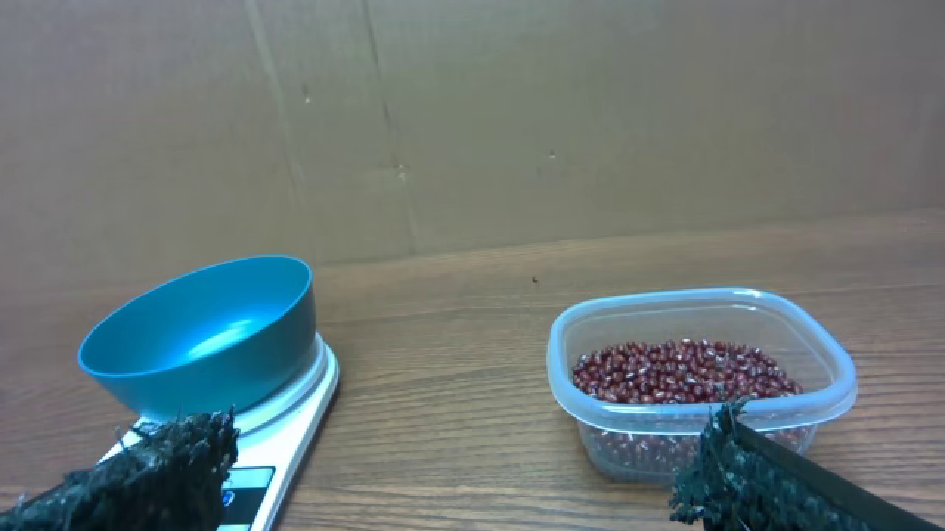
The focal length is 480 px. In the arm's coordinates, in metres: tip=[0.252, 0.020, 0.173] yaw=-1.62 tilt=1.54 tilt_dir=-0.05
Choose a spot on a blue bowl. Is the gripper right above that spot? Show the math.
Blue bowl: at (234, 311)
Where the gripper would land: below the image
Error right in the image ~ -0.240 m
Error up in the image ~ 0.306 m
Image right, in the arm's axes = (cos(yaw), sin(yaw)) = (cos(-1.62), sin(-1.62)) = (-0.049, -0.999)
Image up, in the arm's axes = (-sin(yaw), cos(yaw)) = (0.999, -0.049)
Move = error right * image right + error up * image up = -0.240 * (-0.049, -0.999) + 0.306 * (0.999, -0.049) = (0.317, 0.225) m
Goal = tip + move = (0.252, 0.020) + (0.317, 0.225) = (0.569, 0.245) m
Distance to move = sqrt(0.317**2 + 0.225**2) = 0.389 m
Lined up (within 0.02 m)? 0.389 >= 0.02, so no
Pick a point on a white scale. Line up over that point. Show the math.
White scale: at (281, 422)
Where the gripper would land: below the image
Error right in the image ~ -0.165 m
Error up in the image ~ 0.193 m
Image right, in the arm's axes = (cos(yaw), sin(yaw)) = (cos(-1.62), sin(-1.62)) = (-0.049, -0.999)
Image up, in the arm's axes = (-sin(yaw), cos(yaw)) = (0.999, -0.049)
Move = error right * image right + error up * image up = -0.165 * (-0.049, -0.999) + 0.193 * (0.999, -0.049) = (0.201, 0.155) m
Goal = tip + move = (0.252, 0.020) + (0.201, 0.155) = (0.453, 0.175) m
Distance to move = sqrt(0.201**2 + 0.155**2) = 0.254 m
Lined up before moving (within 0.02 m)? 0.254 >= 0.02, so no
